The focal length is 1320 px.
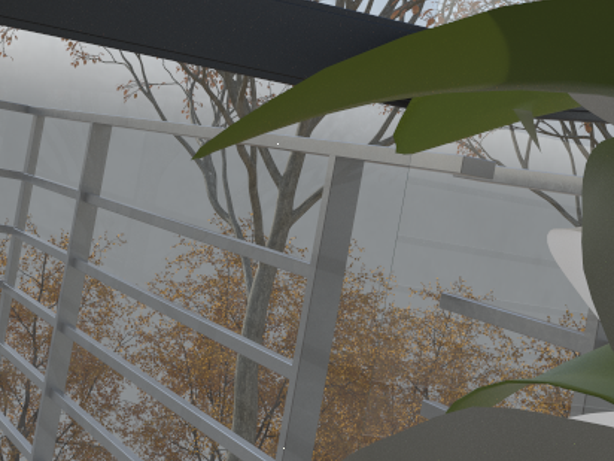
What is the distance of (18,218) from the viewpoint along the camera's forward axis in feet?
24.4

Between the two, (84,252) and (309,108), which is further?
(84,252)

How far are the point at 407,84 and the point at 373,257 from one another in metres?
3.98

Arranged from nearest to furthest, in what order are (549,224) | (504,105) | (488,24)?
(488,24) → (504,105) → (549,224)

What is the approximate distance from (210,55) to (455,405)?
3.45 feet

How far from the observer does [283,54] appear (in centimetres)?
142

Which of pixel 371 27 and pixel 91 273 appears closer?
pixel 371 27

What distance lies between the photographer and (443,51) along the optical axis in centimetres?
21

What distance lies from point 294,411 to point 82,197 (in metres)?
1.66

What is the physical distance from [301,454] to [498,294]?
3.14 m

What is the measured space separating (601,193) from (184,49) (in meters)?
1.17

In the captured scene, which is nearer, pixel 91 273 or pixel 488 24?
pixel 488 24

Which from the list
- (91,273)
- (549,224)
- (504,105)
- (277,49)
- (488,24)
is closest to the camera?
(488,24)

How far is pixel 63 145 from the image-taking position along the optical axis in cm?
376

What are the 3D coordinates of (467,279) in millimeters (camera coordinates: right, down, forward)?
(455, 138, 3879)

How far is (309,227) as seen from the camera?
4203 millimetres

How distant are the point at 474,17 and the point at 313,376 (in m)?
6.34

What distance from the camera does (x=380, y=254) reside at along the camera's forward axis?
4.23 metres

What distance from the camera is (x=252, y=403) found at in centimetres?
2363

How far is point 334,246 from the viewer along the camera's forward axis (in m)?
6.78

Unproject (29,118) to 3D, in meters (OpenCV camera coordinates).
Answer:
(-0.81, -0.32, 3.78)

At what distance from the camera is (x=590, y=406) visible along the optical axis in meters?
5.82

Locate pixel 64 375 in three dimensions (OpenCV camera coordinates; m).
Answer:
(-1.26, 0.75, 6.87)
